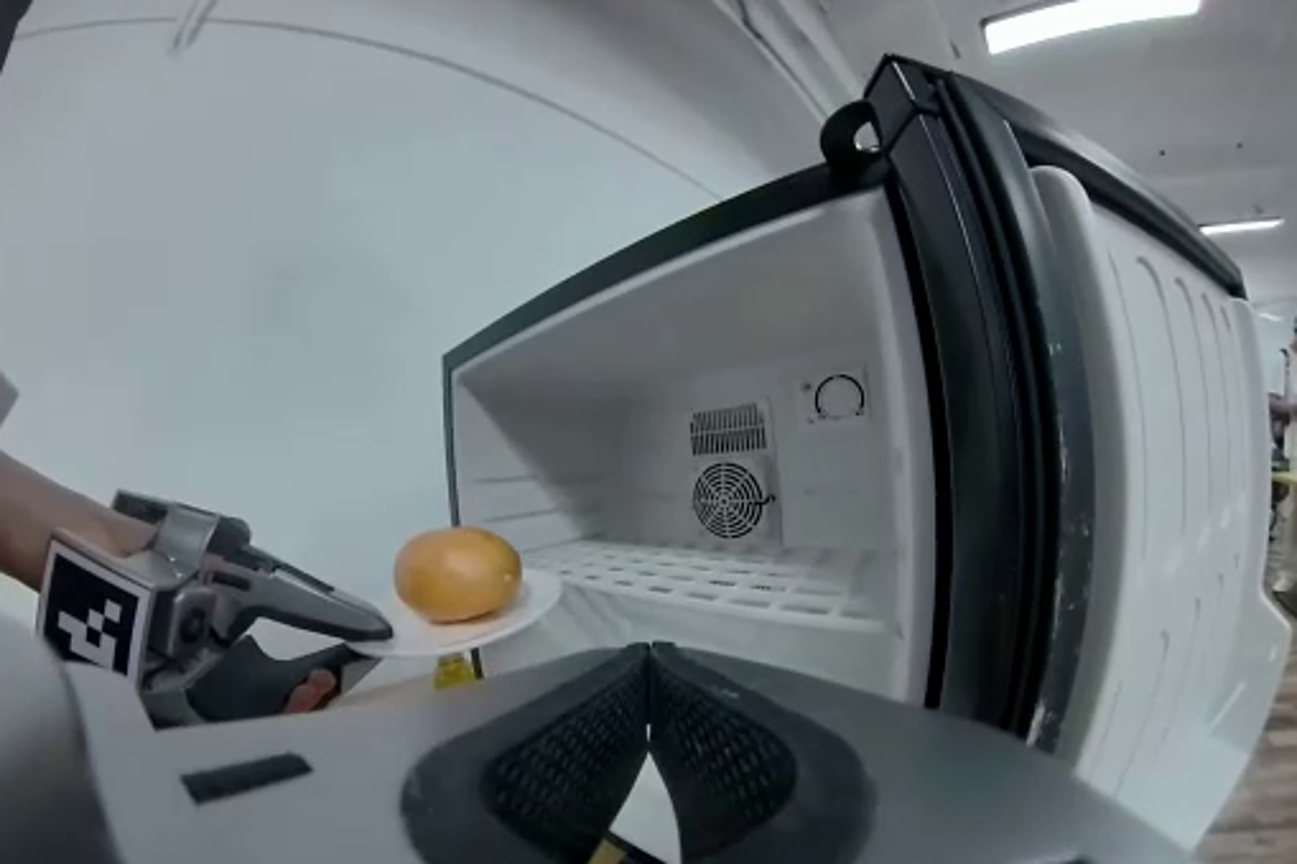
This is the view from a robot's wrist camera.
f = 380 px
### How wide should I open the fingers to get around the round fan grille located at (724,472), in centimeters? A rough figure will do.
8 cm.

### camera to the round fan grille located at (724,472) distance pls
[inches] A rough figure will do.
16 in.

